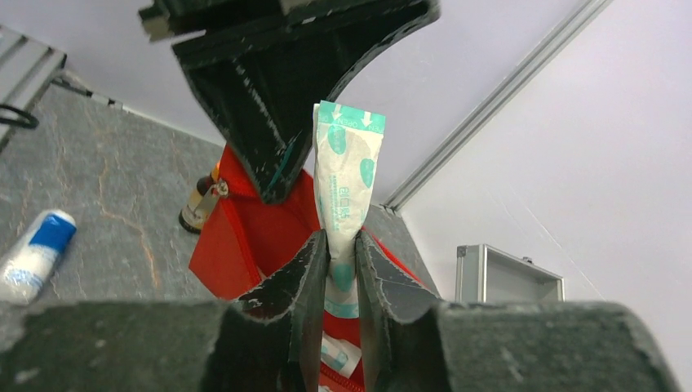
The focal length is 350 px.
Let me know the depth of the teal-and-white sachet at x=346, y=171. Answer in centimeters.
That's 14 centimeters.

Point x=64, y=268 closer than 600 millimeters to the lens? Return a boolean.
true

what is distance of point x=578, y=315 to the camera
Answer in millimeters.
The camera is 33 millimeters from point x=578, y=315.

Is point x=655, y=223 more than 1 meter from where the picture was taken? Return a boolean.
false

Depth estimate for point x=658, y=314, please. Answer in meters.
About 0.48 meters from the camera.

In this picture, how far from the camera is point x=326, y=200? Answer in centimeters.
The camera is 14 centimeters from point x=326, y=200.

